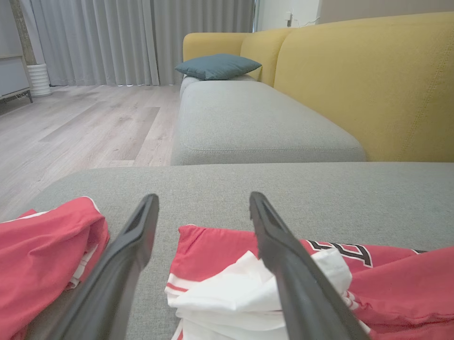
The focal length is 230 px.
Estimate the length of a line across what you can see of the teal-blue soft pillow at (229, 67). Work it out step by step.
Real size ≈ 63.4 cm
Opposite edges: (176, 67), (259, 67)
Size in the image = 259 - 176 = 83 px
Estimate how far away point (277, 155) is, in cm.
62.4
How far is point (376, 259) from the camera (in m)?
0.23
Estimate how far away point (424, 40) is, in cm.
52.2
